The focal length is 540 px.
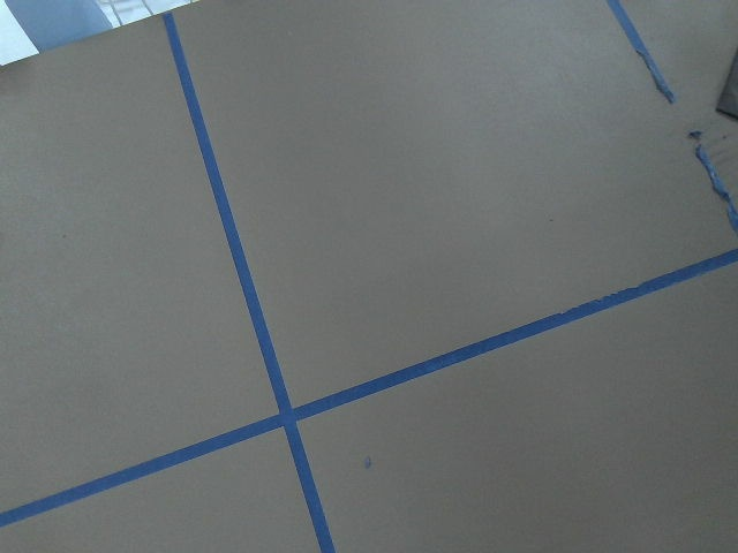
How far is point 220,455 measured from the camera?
1.373ft

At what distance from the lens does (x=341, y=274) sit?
1.474ft

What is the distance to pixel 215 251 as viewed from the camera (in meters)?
0.458

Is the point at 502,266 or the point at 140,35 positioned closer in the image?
the point at 502,266

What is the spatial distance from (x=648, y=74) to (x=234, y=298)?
1.373ft

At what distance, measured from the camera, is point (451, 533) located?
0.401 m

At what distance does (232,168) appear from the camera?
47.5cm

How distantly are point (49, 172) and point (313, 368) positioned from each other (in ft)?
0.979

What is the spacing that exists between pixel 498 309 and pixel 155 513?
0.312 meters

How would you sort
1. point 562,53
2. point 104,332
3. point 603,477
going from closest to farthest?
point 603,477 → point 104,332 → point 562,53

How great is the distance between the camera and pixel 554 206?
0.457m

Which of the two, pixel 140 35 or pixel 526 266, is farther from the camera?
pixel 140 35

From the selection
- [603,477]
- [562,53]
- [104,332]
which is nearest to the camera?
[603,477]

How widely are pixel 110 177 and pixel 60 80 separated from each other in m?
0.116

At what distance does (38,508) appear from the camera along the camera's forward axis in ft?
1.357

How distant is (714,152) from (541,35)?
0.607 ft

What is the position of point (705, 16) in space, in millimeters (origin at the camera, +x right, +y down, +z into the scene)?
(313, -245, 496)

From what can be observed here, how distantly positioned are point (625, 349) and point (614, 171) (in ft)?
0.505

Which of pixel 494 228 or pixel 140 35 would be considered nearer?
pixel 494 228

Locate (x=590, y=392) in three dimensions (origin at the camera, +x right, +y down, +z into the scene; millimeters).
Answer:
(174, 88, 421)

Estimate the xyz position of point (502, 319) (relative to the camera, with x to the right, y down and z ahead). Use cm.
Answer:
(10.8, 3.3, 43.6)

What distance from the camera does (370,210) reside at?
46.2 centimetres

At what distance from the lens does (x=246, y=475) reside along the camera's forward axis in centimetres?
41.5
